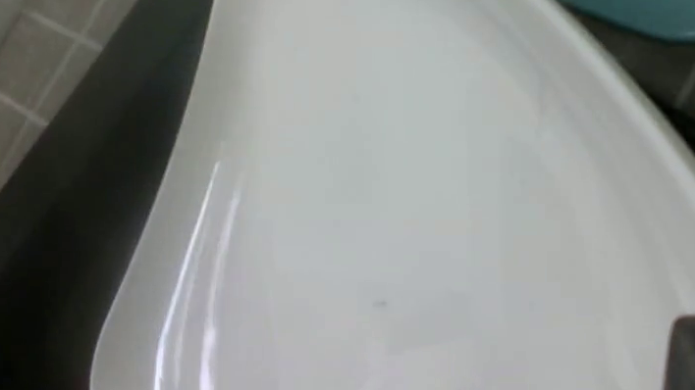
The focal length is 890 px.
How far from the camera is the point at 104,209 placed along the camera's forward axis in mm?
363

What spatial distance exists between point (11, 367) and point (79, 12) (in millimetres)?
153

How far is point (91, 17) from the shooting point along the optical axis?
0.398 meters

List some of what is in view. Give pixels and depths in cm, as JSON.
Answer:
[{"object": "tray", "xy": [30, 270], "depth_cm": 36.3}]

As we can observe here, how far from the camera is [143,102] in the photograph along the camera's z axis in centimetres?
35.5

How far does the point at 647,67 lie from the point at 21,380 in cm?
27.3

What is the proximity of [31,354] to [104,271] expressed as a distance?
43 millimetres

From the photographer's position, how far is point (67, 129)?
358mm

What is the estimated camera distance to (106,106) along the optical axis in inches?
13.98

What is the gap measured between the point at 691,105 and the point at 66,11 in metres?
0.269

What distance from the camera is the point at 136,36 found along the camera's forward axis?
0.352 meters

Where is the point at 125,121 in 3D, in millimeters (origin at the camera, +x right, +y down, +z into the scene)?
(-87, -29, 356)

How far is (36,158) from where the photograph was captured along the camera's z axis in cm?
35.9

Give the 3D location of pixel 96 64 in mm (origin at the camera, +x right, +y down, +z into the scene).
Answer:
(-98, -52, 357)

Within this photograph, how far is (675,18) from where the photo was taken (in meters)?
0.235
